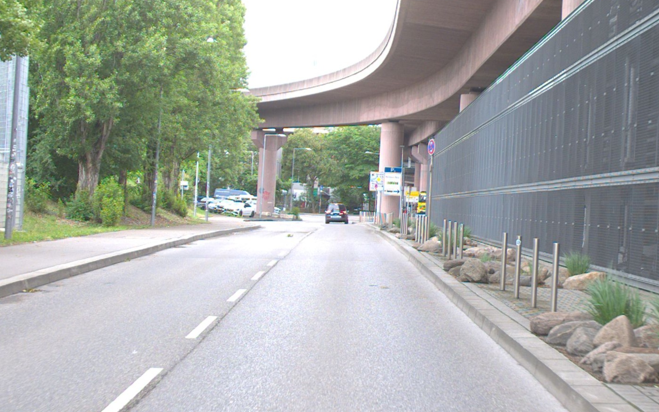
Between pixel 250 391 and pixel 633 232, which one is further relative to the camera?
pixel 633 232

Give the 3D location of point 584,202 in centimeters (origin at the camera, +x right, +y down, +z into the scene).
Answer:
(576, -7, 3654)

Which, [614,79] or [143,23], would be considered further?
[143,23]

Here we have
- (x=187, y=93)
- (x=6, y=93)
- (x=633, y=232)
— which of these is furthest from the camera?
(x=187, y=93)

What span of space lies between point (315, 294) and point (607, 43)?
37.8ft

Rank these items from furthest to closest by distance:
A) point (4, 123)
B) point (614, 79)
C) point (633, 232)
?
1. point (4, 123)
2. point (614, 79)
3. point (633, 232)

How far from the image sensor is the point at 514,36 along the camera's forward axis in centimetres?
6712

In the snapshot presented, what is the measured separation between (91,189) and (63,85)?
35.4 ft

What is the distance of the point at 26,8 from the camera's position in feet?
113

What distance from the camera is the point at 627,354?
45.0 feet

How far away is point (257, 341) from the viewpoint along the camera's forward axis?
17.3 metres

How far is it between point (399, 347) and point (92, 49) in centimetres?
4602

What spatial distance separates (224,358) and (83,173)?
53.1 metres

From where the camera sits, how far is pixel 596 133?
3527 cm

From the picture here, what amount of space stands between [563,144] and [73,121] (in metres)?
28.4

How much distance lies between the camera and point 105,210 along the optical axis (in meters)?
64.4

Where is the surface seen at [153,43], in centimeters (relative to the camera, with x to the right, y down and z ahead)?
(-668, -614, 6197)

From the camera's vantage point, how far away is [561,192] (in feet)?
136

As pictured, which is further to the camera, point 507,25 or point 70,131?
point 507,25

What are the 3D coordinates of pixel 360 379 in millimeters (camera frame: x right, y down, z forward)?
(266, 1478, 13902)

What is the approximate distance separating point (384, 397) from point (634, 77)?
19.0m

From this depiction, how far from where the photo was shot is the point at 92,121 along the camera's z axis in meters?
62.6

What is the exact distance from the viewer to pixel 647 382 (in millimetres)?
12272
